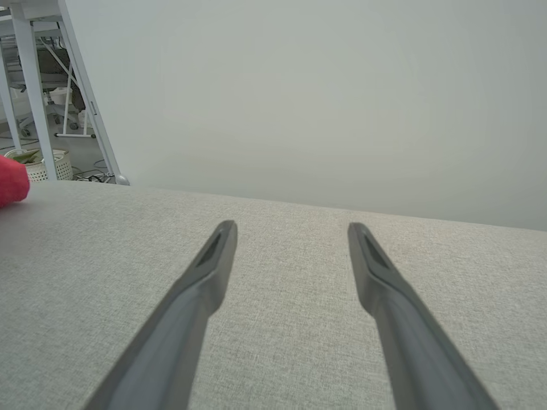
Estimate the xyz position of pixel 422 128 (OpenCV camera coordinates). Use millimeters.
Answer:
(265, -136, 484)

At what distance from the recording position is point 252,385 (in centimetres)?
18.6

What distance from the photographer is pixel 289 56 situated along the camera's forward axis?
50.9 cm

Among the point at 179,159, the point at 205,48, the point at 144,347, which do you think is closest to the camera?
the point at 144,347

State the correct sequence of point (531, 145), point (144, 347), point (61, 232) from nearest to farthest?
point (144, 347)
point (61, 232)
point (531, 145)

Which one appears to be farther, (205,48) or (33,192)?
(205,48)

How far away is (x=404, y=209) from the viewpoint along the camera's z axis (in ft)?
1.859

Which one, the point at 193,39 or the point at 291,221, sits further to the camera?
the point at 193,39

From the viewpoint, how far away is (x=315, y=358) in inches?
7.90

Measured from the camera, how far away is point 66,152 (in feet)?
4.529

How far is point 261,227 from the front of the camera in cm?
35.7

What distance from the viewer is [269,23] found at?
1.616 feet

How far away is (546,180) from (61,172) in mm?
1724

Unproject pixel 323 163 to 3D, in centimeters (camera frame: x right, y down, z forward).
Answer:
(10.7, -8.7, 58.6)

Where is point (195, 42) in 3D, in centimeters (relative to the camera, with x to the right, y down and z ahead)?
(-15.8, -32.9, 56.2)

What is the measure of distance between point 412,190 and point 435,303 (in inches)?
13.83

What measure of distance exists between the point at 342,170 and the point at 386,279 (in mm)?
520

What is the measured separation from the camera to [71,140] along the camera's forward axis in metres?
2.165

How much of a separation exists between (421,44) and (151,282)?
505 mm

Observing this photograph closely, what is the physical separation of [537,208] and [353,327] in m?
0.490

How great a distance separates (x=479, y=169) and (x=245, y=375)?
0.516m

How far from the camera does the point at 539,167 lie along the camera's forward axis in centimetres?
44.5
